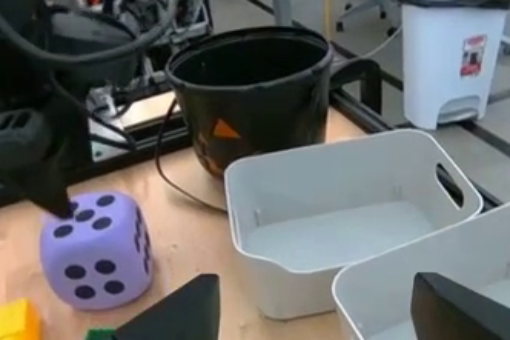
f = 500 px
Query: Sweeping across the picture rightward, which of the yellow block at column 13, row 337 or the purple die at column 96, row 245 gets touched first?
A: the purple die
B: the yellow block
Result: B
Query: If you sort the yellow block at column 13, row 337 and the purple die at column 96, row 245 by negative x ascending, which is at index 0, the yellow block at column 13, row 337 or the purple die at column 96, row 245?
A: the yellow block
B: the purple die
Result: B
Query: If detections are sorted by top-left-origin y in ascending order, which comes first, the yellow block at column 13, row 337 or the purple die at column 96, row 245?
A: the yellow block
B: the purple die
Result: B
Query: After rotating the image 180 degrees, would the yellow block at column 13, row 337 be shown higher than the purple die at column 96, row 245?
A: no
B: yes
Result: B
